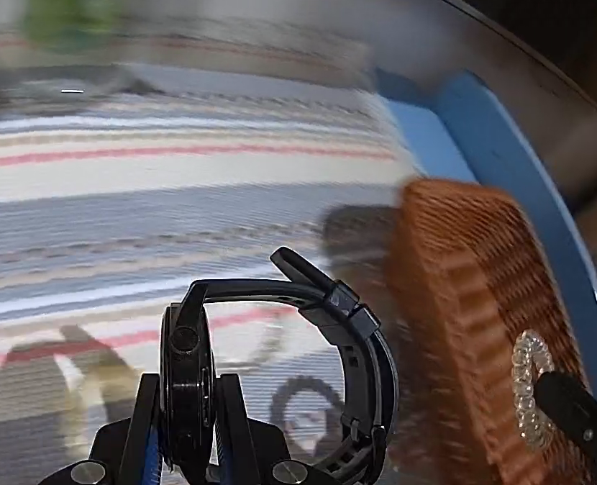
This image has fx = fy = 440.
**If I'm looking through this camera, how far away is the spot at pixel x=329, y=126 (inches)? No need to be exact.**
16 inches from the camera.

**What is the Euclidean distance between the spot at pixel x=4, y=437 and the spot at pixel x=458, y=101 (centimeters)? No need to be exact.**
approx 57 centimeters

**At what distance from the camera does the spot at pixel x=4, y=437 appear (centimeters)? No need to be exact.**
Its depth is about 16 centimeters.

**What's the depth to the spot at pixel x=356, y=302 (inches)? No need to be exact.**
5 inches or so.

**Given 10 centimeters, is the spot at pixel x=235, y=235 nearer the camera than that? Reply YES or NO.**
NO

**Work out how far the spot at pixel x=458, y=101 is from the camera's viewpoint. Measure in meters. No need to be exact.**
0.52 meters or so.

